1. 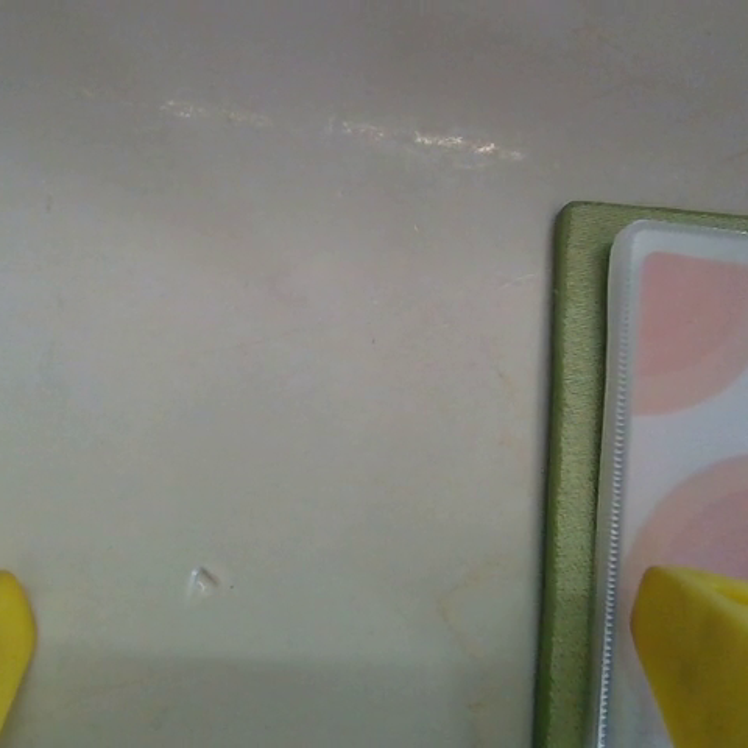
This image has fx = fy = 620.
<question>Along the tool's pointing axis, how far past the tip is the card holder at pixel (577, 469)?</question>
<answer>0.020 m</answer>
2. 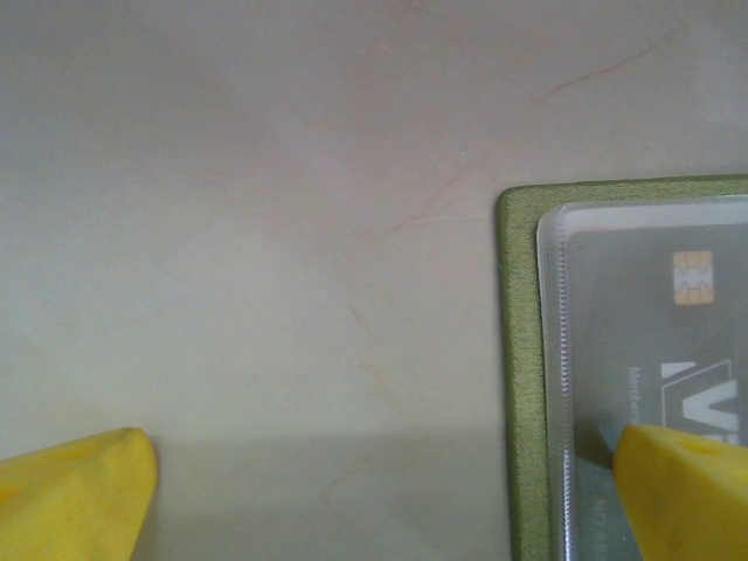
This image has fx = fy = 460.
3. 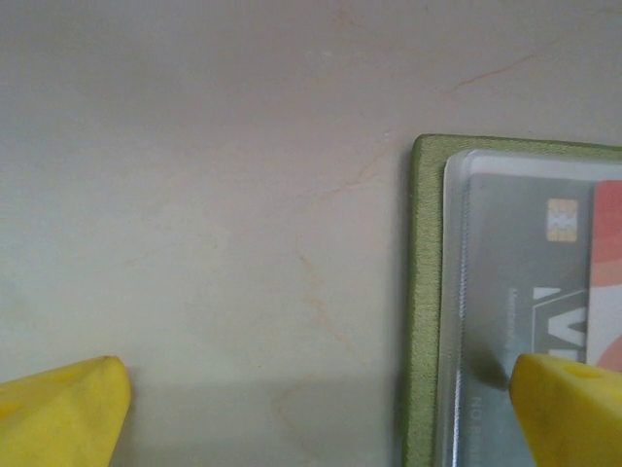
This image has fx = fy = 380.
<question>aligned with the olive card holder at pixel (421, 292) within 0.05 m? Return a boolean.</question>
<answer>true</answer>
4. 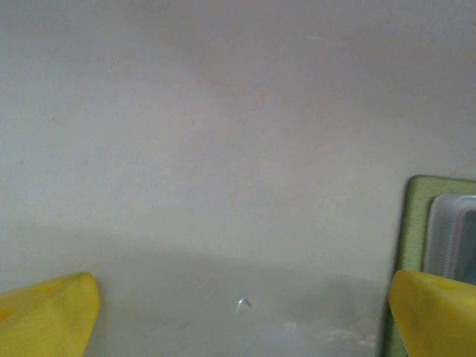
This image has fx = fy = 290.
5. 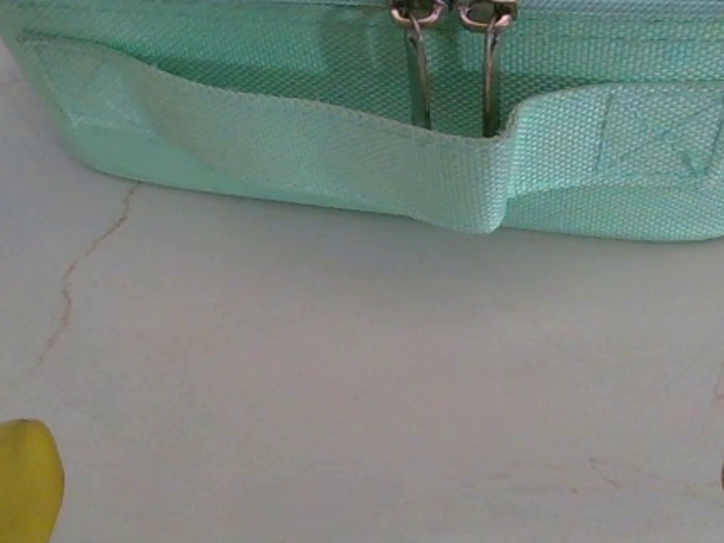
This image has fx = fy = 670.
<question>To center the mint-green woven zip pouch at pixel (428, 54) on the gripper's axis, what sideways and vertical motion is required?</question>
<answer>right by 0.009 m; up by 0.038 m</answer>
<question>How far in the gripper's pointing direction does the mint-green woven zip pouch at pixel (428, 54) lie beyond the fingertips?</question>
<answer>0.078 m</answer>
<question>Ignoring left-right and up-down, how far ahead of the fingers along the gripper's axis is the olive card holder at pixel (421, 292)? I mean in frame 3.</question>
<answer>0.016 m</answer>
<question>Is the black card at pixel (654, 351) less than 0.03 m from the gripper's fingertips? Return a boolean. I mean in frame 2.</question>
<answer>false</answer>
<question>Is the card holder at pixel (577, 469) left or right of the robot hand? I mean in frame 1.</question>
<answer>right</answer>
